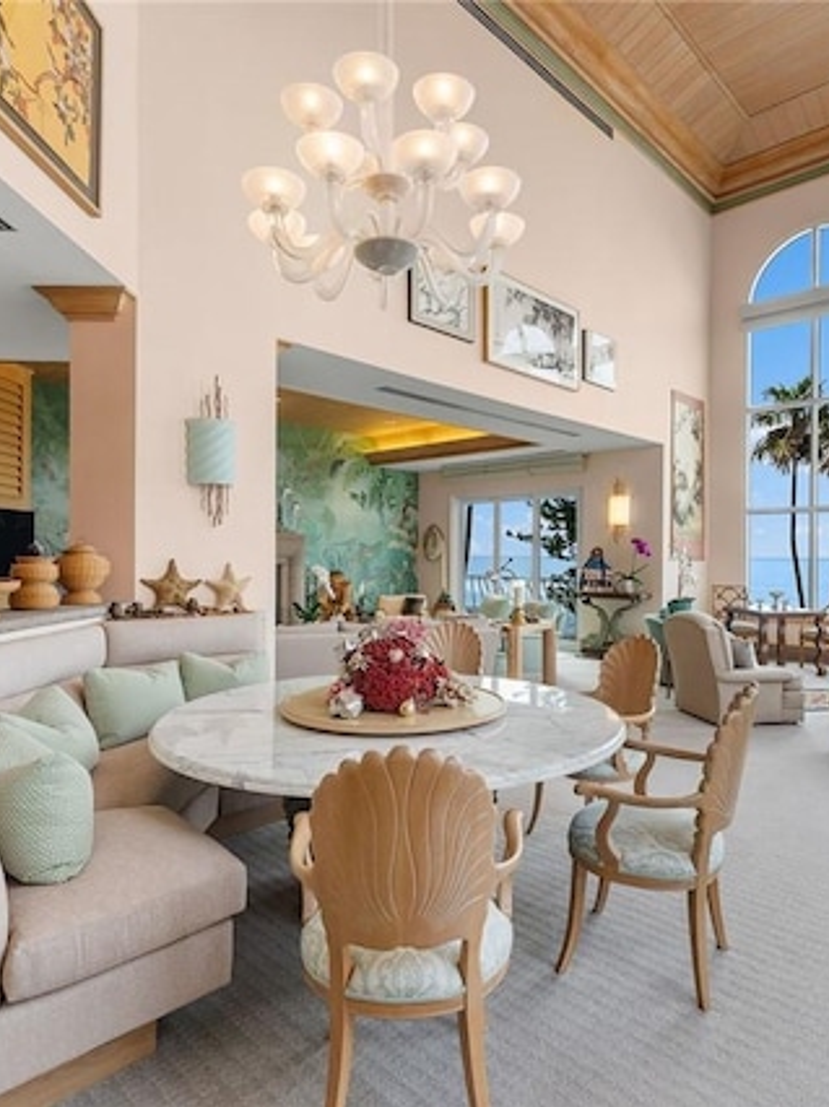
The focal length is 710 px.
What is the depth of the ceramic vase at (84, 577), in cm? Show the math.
Opposite edges: (83, 543), (83, 605)
Physical size: about 30.4 cm
Size in the image = 605 - 543 = 62 px
Distance = focal length * physical size / size in the image = 710 * 30.4 / 62 = 348.1 cm
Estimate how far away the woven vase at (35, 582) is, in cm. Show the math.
Opposite edges: (35, 555), (35, 610)
Physical size: about 25.0 cm
Size in the image = 610 - 555 = 55 px
Distance = focal length * physical size / size in the image = 710 * 25.0 / 55 = 322.7 cm
